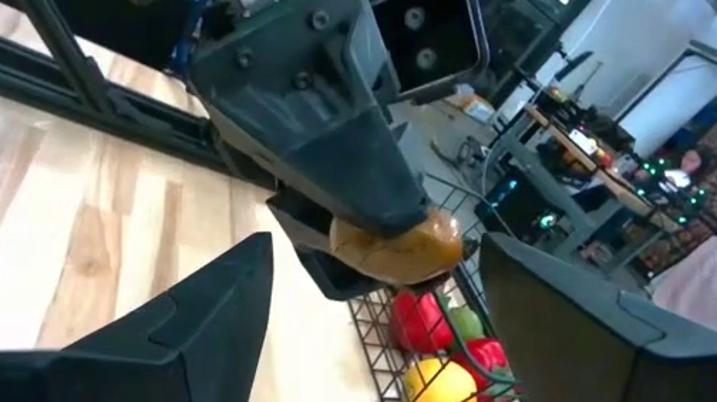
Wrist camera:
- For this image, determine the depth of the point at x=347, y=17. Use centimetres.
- 13 centimetres
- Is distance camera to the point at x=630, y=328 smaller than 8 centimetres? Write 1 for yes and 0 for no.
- 1
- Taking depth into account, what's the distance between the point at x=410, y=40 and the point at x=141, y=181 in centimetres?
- 36 centimetres
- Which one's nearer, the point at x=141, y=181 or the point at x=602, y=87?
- the point at x=141, y=181
